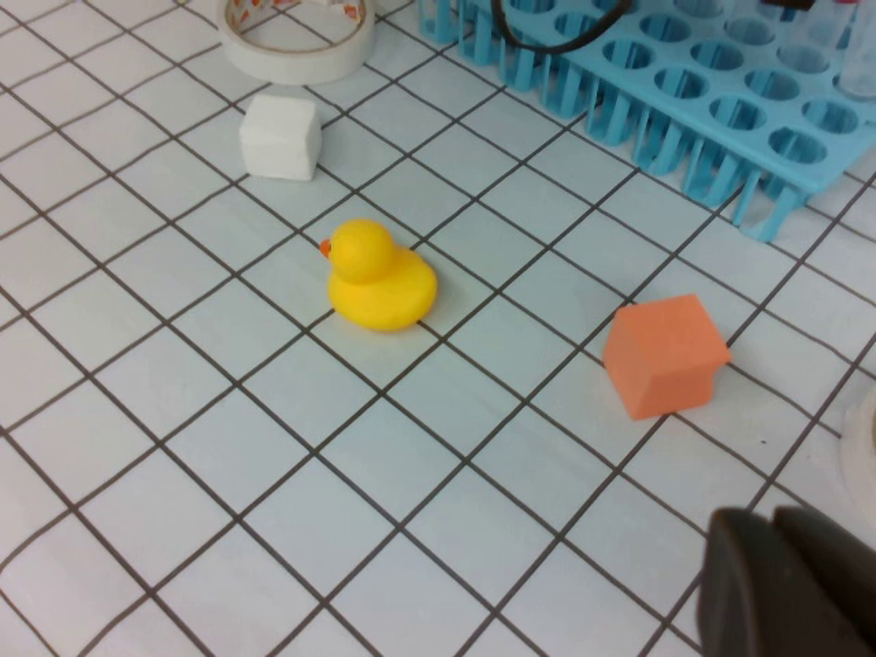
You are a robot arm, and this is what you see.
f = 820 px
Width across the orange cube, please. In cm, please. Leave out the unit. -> 5.0
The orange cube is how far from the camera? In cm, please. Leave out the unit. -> 33.3
